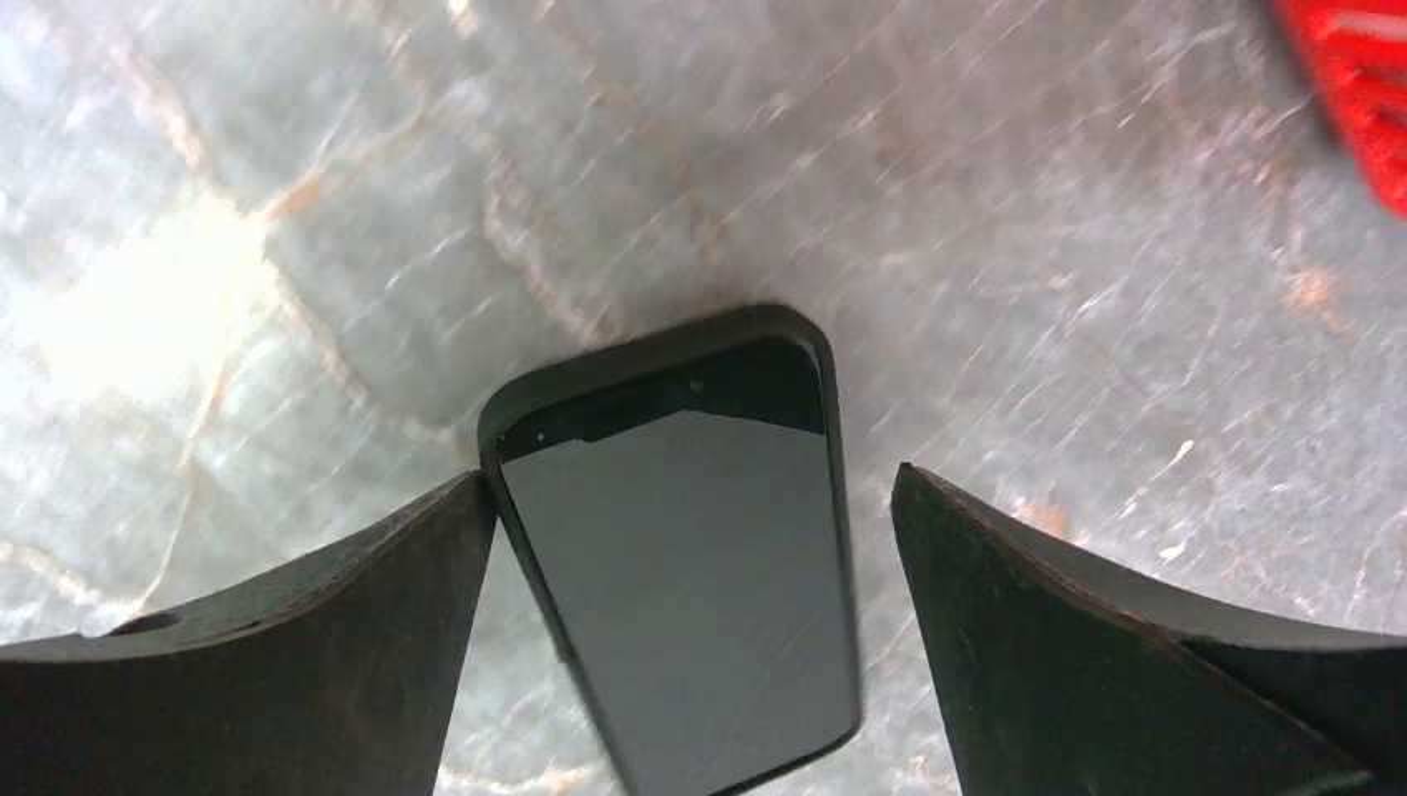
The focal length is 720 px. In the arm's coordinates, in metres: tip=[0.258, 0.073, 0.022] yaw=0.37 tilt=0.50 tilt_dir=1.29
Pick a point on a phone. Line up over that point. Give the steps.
Phone: at (661, 443)
Spot straight below the gripper: (682, 469)
Error right in the picture ≈ -0.004 m
Error up in the picture ≈ 0.007 m
Picture right, in the arm's axes = (cos(yaw), sin(yaw)) = (cos(0.37), sin(0.37)) = (0.932, 0.362)
Picture up, in the arm's axes = (-sin(yaw), cos(yaw)) = (-0.362, 0.932)
Move = error right × picture right + error up × picture up = -0.004 × (0.932, 0.362) + 0.007 × (-0.362, 0.932) = (-0.006, 0.005) m
Target = tip + move = (0.258, 0.073) + (-0.006, 0.005) = (0.252, 0.078) m
Distance to move = √((-0.006)² + 0.005²) = 0.008 m
Already lined up (within 0.02 m)? 0.008 < 0.02, so yes
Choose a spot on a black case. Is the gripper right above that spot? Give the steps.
Black case: at (603, 368)
Spot straight below the gripper: (682, 469)
Error right in the picture ≈ -0.014 m
Error up in the picture ≈ 0.024 m
Picture right, in the arm's axes = (cos(yaw), sin(yaw)) = (cos(0.37), sin(0.37)) = (0.932, 0.362)
Picture up, in the arm's axes = (-sin(yaw), cos(yaw)) = (-0.362, 0.932)
Move = error right × picture right + error up × picture up = -0.014 × (0.932, 0.362) + 0.024 × (-0.362, 0.932) = (-0.022, 0.017) m
Target = tip + move = (0.258, 0.073) + (-0.022, 0.017) = (0.236, 0.090) m
Distance to move = √((-0.022)² + 0.017²) = 0.028 m
Lined up (within 0.02 m)? 0.028 ≥ 0.02, so no
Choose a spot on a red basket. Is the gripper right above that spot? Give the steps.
Red basket: at (1346, 33)
Spot straight below the gripper: (682, 469)
Error right in the picture ≈ 0.134 m
Error up in the picture ≈ 0.083 m
Picture right, in the arm's axes = (cos(yaw), sin(yaw)) = (cos(0.37), sin(0.37)) = (0.932, 0.362)
Picture up, in the arm's axes = (-sin(yaw), cos(yaw)) = (-0.362, 0.932)
Move = error right × picture right + error up × picture up = 0.134 × (0.932, 0.362) + 0.083 × (-0.362, 0.932) = (0.095, 0.126) m
Target = tip + move = (0.258, 0.073) + (0.095, 0.126) = (0.353, 0.199) m
Distance to move = √(0.095² + 0.126²) = 0.158 m
Lined up (within 0.02 m)? 0.158 ≥ 0.02, so no
